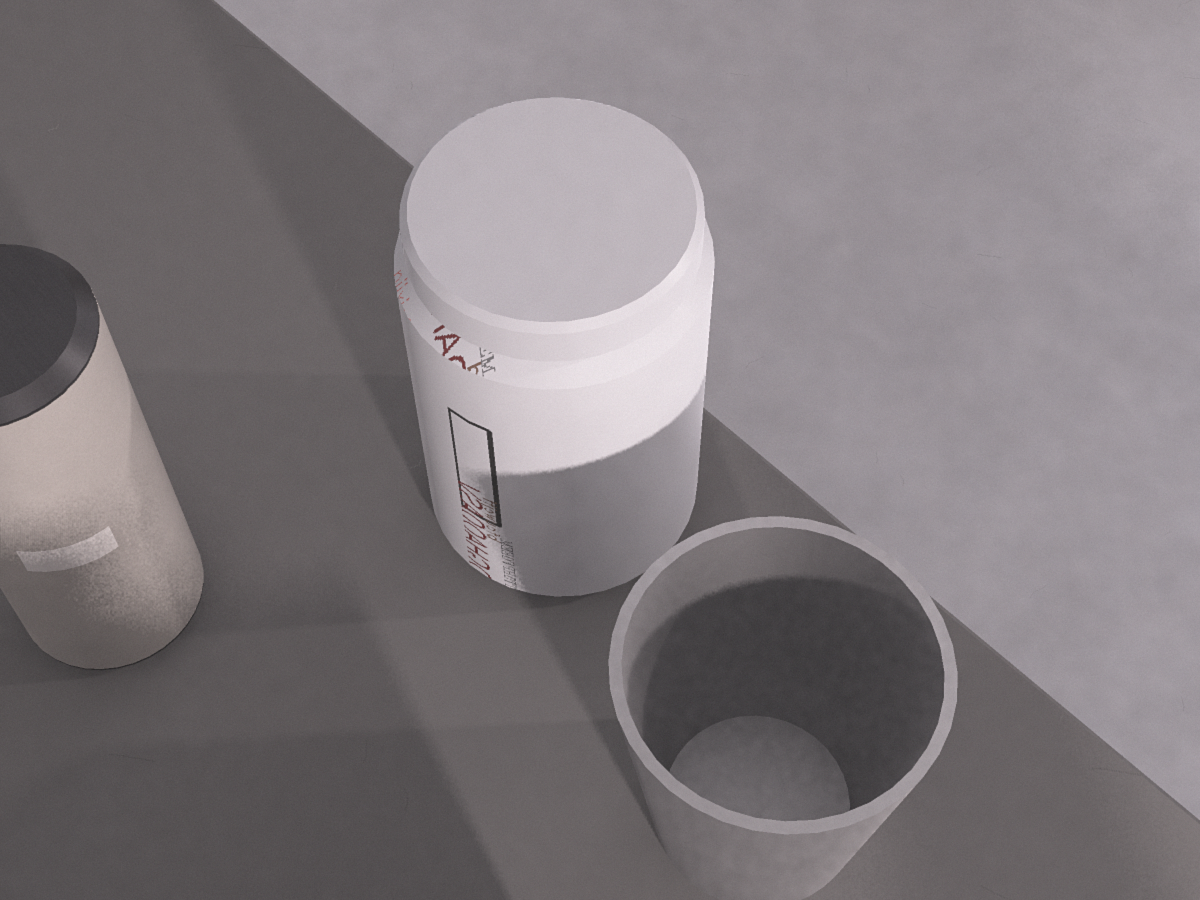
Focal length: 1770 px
(1) Quick sanity check: the can at 82,481 more than 0.21 metres out from the camera? Yes or no?
Solution: Yes
(2) How far is the jar at 557,340 from where the picture was taken? Roughly is fine.
Solution: 0.41 metres
(3) The surface at 690,527 is less than 0.3 metres from camera, true? Yes or no?
Solution: No
(4) What's the depth of the cup at 778,700 in this frame? Roughly is fine.
Solution: 0.49 metres
(5) Give the depth of the surface at 460,330 relative to the camera. Roughly is fine.
Solution: 0.42 metres
